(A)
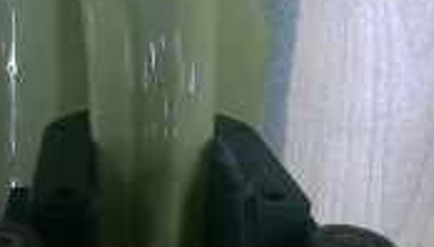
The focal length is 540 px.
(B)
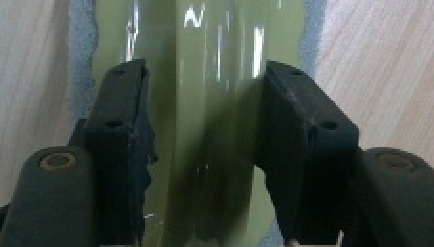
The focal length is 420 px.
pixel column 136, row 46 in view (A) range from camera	9 cm.
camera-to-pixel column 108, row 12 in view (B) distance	10 cm.
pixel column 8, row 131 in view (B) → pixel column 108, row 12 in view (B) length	7 cm.
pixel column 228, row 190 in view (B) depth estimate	10 cm.
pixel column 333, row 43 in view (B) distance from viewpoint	16 cm.
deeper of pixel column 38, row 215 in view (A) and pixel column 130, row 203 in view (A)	Pixel column 130, row 203 in view (A).
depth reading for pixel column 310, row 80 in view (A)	19 cm.
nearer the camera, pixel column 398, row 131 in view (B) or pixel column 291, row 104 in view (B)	Pixel column 291, row 104 in view (B).
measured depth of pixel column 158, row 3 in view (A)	9 cm.
